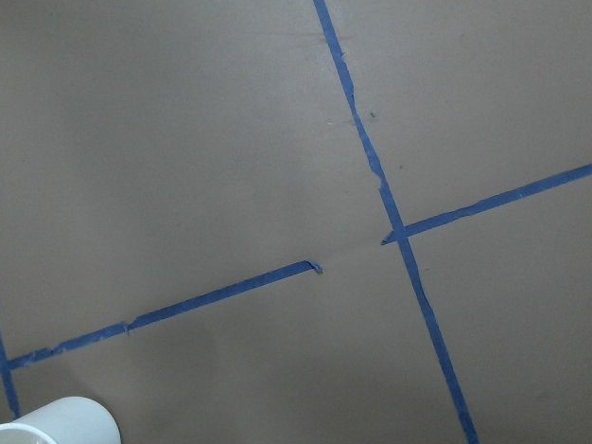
- Please compute the straight-line distance between the spot at [271, 400] and the spot at [258, 311]. Measure in centimeters. Return JSON.
- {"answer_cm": 8}
- Find the distance between the spot at [479, 170] and the camera. Measure in centimeters. Return JSON.
- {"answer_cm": 40}
- Please report the distance between the lens and the spot at [271, 400]. Measure in centimeters. Return JSON.
- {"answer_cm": 39}
- distance from camera to the spot at [256, 277]? Measure in centimeters. Return JSON.
- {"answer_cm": 40}
- How far is the spot at [160, 191] located from the spot at [256, 277]? Measure in centimeters. Return JSON.
- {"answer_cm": 12}
- Between the spot at [321, 348] and the spot at [238, 97], what's the distance? Measure in centimeters. Return JSON.
- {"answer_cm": 25}
- From this vantage point, how far off is the spot at [321, 348]? Measure in centimeters. Return JSON.
- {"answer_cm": 39}
